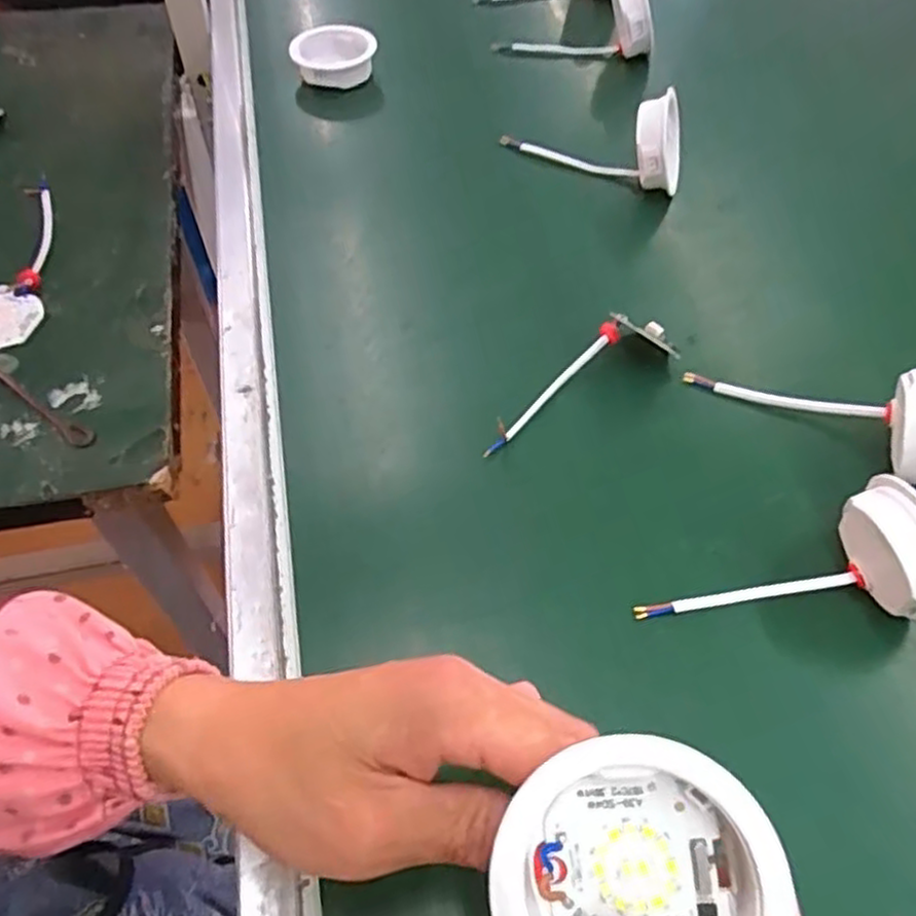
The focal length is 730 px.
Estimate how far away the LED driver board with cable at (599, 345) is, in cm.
44.2
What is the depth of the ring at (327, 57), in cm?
64.5
